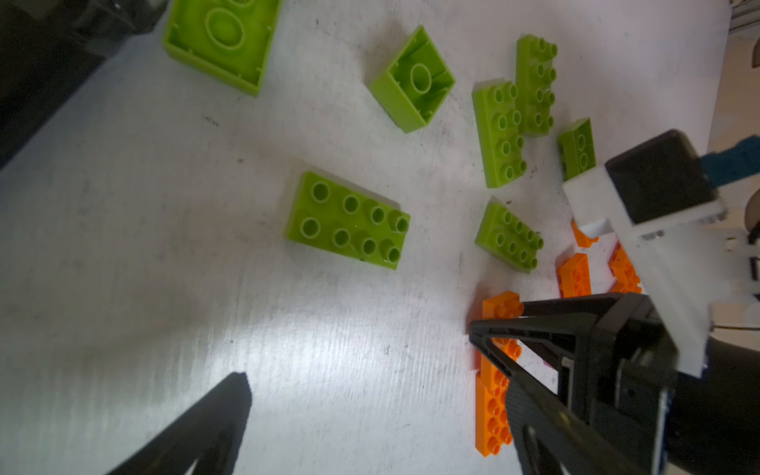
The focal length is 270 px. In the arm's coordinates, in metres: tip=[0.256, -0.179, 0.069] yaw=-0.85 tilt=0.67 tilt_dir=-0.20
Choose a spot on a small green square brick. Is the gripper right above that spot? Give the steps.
Small green square brick: at (413, 86)
Spot straight below the gripper: (323, 330)
Offset right in the image: about 0.038 m
Offset up in the image: about 0.116 m
Image right, in the arm's axes = (cos(yaw), sin(yaw)) = (cos(-0.85), sin(-0.85)) = (0.660, -0.751)
Image up, in the arm's axes = (-sin(yaw), cos(yaw)) = (0.751, 0.660)
Move = offset right * image right + offset up * image up = 0.038 * (0.660, -0.751) + 0.116 * (0.751, 0.660) = (0.112, 0.048) m
Goal = tip + move = (0.256, -0.179) + (0.112, 0.048) = (0.368, -0.131) m
Length of the move = sqrt(0.112^2 + 0.048^2) = 0.122 m
Lined up (within 0.02 m)? 0.122 >= 0.02, so no
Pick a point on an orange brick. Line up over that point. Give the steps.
Orange brick: at (574, 278)
Spot straight below the gripper: (323, 330)
Offset right in the image: about 0.239 m
Offset up in the image: about 0.001 m
Image right, in the arm's axes = (cos(yaw), sin(yaw)) = (cos(-0.85), sin(-0.85)) = (0.660, -0.751)
Image up, in the arm's axes = (-sin(yaw), cos(yaw)) = (0.751, 0.660)
Move = offset right * image right + offset up * image up = 0.239 * (0.660, -0.751) + 0.001 * (0.751, 0.660) = (0.158, -0.179) m
Goal = tip + move = (0.256, -0.179) + (0.158, -0.179) = (0.414, -0.358) m
Length of the move = sqrt(0.158^2 + (-0.179)^2) = 0.239 m
Lined up before moving (within 0.02 m)? 0.239 >= 0.02, so no
